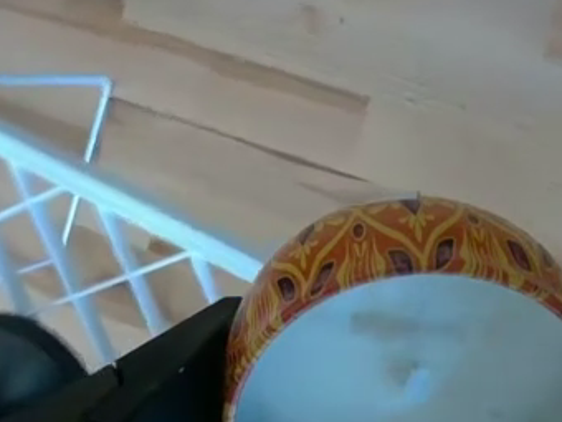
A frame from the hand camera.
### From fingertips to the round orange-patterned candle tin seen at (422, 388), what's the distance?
roughly 2.4 cm

